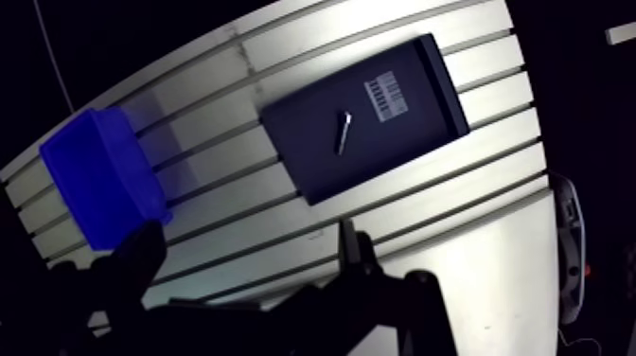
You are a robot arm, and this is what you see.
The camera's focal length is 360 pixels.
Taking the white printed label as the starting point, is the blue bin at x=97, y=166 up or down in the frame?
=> down
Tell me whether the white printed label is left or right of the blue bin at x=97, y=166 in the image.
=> right
